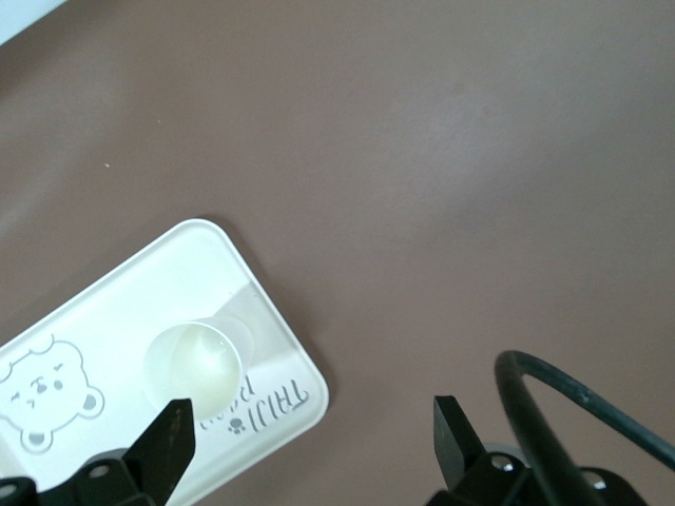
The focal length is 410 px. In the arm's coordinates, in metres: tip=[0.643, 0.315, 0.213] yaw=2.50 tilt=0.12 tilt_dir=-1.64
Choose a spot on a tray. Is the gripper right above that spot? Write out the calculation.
Tray: pixel (74, 403)
Spot straight below the gripper: (341, 314)
Error right in the image: about -0.258 m
Error up in the image: about -0.084 m
Image right, in the arm's axes = (cos(yaw), sin(yaw)) = (cos(2.50), sin(2.50)) = (-0.801, 0.598)
Image up, in the arm's axes = (-sin(yaw), cos(yaw)) = (-0.598, -0.801)
Move = error right * image right + error up * image up = -0.258 * (-0.801, 0.598) + (-0.084) * (-0.598, -0.801) = (0.257, -0.087) m
Target = tip + move = (0.643, 0.315) + (0.257, -0.087) = (0.900, 0.228) m
Distance to move = sqrt(0.257^2 + (-0.087)^2) = 0.271 m
Lined up (within 0.02 m)? 0.271 >= 0.02, so no
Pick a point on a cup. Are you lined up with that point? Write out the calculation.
Cup: pixel (197, 361)
Spot straight below the gripper: (341, 314)
Error right in the image: about -0.121 m
Error up in the image: about -0.033 m
Image right, in the arm's axes = (cos(yaw), sin(yaw)) = (cos(2.50), sin(2.50)) = (-0.801, 0.598)
Image up, in the arm's axes = (-sin(yaw), cos(yaw)) = (-0.598, -0.801)
Move = error right * image right + error up * image up = -0.121 * (-0.801, 0.598) + (-0.033) * (-0.598, -0.801) = (0.117, -0.046) m
Target = tip + move = (0.643, 0.315) + (0.117, -0.046) = (0.760, 0.269) m
Distance to move = sqrt(0.117^2 + (-0.046)^2) = 0.126 m
Lined up (within 0.02 m)? 0.126 >= 0.02, so no
